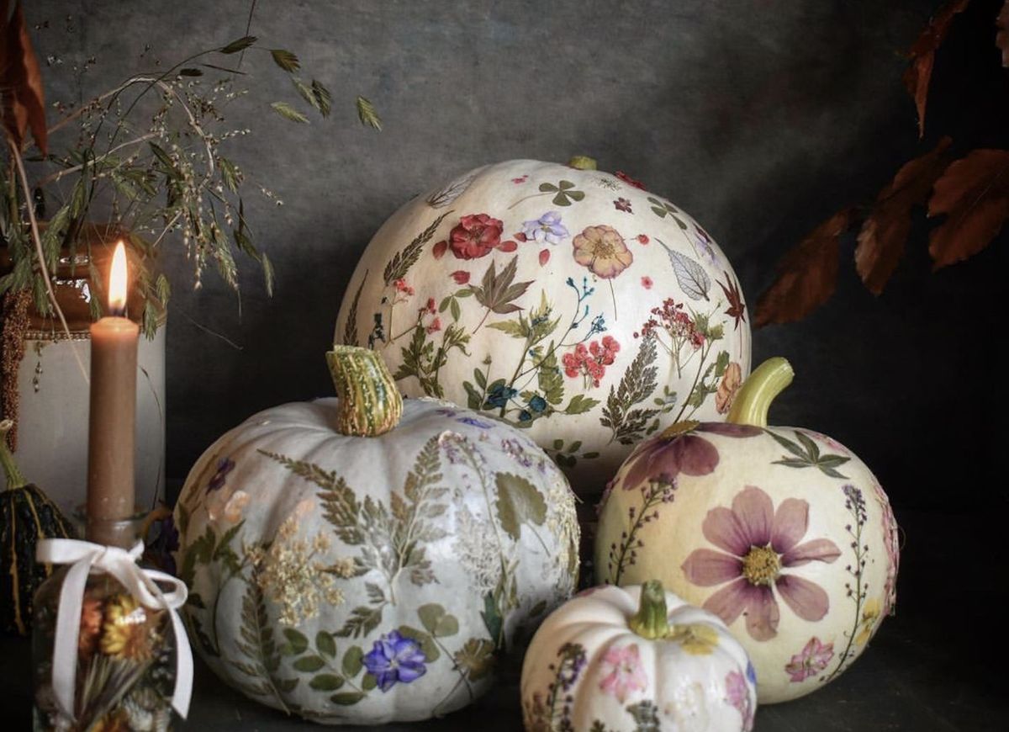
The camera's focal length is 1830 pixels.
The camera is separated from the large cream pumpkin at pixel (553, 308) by 106 cm.
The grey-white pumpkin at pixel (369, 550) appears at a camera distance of 88 cm.
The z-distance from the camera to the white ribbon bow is 82 cm.
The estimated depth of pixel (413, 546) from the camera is 89 cm.
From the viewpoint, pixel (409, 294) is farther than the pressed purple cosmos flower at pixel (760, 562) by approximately 16 cm.
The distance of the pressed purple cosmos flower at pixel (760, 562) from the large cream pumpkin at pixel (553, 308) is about 21 cm.
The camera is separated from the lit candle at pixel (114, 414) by 81 cm.
